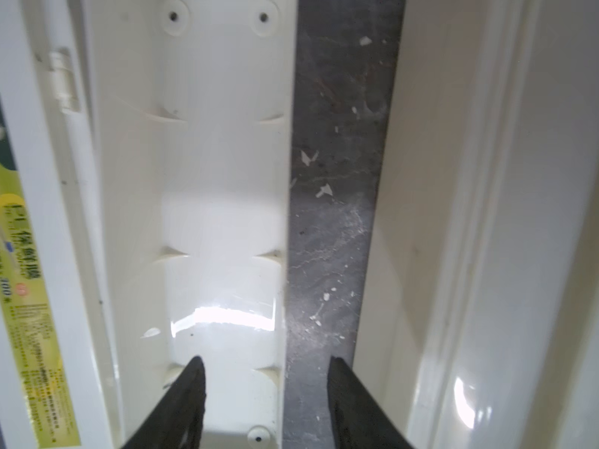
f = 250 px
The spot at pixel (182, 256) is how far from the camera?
~0.172 m
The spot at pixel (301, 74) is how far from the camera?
~0.163 m
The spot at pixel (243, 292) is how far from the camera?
~0.182 m
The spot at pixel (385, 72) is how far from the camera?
~0.168 m
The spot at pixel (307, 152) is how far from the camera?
~0.171 m
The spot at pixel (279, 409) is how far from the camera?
~0.200 m
